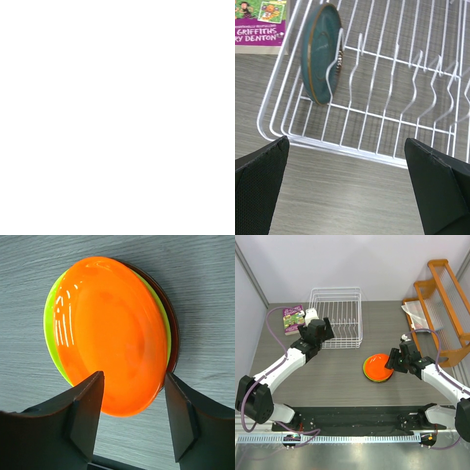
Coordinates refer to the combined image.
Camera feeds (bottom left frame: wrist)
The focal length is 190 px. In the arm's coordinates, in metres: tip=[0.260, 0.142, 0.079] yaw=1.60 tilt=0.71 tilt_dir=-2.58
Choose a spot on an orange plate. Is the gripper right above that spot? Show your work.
Orange plate: at (112, 328)
Going straight down, the gripper lands at: (144, 365)
Gap right in the image ≈ -0.037 m
Gap up in the image ≈ 0.029 m
Image right, in the arm's axes = (cos(yaw), sin(yaw)) = (cos(1.60), sin(1.60)) = (-0.029, 1.000)
Image up, in the arm's axes = (-sin(yaw), cos(yaw)) = (-1.000, -0.029)
Move = gap right * image right + gap up * image up = -0.037 * (-0.029, 1.000) + 0.029 * (-1.000, -0.029) = (-0.028, -0.038) m
Target = tip + move = (0.260, 0.142) + (-0.028, -0.038) = (0.232, 0.104) m
Distance to move = sqrt((-0.028)^2 + (-0.038)^2) = 0.047 m
Lined up (within 0.02 m)? 0.047 >= 0.02, so no
